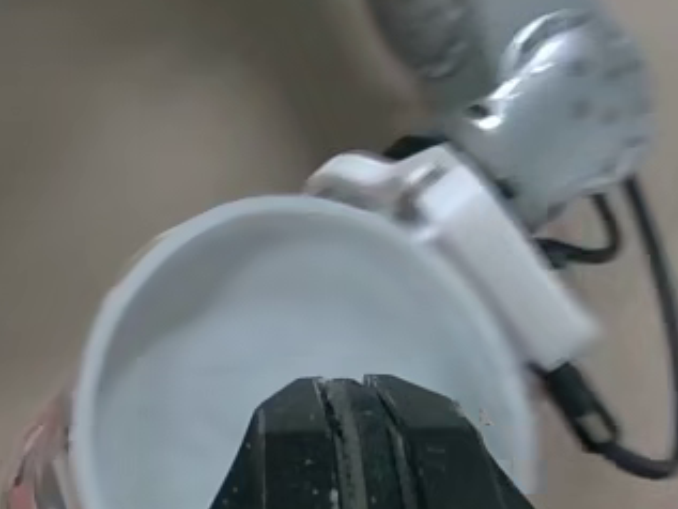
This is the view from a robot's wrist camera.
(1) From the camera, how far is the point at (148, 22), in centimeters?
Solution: 28.4cm
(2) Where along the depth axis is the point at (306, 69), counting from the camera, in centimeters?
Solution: 30.6cm
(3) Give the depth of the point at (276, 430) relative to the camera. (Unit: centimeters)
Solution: 7.5cm
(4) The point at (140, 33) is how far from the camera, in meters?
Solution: 0.282m
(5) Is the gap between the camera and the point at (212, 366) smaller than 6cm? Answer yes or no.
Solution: No
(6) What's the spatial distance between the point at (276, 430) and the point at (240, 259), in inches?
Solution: 2.0in
